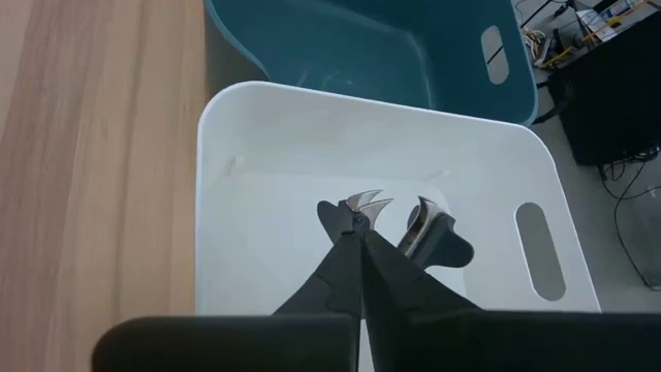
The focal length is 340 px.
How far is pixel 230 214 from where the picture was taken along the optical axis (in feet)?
0.605

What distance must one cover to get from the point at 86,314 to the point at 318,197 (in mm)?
129

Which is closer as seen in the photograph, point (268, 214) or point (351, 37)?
point (268, 214)

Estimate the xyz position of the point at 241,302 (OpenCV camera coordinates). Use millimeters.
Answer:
(-44, 59, 172)

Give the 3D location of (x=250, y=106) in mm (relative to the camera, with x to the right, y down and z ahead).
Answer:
(-30, -32, 132)

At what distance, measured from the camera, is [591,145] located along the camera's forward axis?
1896 millimetres

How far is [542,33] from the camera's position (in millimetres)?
2222

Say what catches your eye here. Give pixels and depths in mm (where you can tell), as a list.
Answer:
- dark staple remover [419,229]
- white bin [258,155]: 179 mm

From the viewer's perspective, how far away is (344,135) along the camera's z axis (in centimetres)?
17.1

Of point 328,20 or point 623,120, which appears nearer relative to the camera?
point 328,20

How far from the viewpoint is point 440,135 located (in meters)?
0.184

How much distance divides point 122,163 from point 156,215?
33mm

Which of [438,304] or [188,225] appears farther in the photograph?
[188,225]

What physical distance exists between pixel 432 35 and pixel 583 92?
2.169m

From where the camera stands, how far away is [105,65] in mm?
186

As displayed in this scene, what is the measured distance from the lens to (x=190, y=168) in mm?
189

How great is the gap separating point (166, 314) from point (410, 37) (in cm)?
27.4

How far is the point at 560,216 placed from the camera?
0.191 meters
